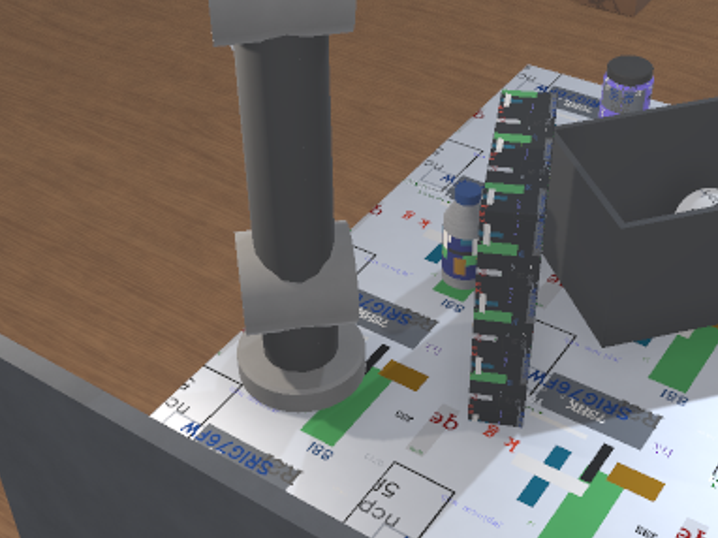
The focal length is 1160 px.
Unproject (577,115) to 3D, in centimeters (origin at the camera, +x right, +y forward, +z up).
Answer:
(31.4, 169.2, 22.1)

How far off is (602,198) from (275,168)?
1.272 ft

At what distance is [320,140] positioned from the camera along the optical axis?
1061 millimetres

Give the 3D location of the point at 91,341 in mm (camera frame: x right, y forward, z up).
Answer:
(-563, 2399, -152)

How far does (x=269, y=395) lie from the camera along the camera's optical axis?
124.4 centimetres

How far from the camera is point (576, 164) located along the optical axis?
1.30m

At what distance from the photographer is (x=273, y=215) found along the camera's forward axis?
3.631 ft

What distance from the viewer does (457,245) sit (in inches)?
53.72

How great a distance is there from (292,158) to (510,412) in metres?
0.37

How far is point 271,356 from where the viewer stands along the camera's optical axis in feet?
4.12

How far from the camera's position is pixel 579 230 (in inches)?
52.06

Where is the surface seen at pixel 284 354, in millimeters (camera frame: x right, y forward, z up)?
(-80, 1239, -92)

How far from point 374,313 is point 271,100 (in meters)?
0.43

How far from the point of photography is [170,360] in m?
2.35

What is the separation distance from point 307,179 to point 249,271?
13.6 centimetres

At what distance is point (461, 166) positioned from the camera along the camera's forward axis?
160.2cm
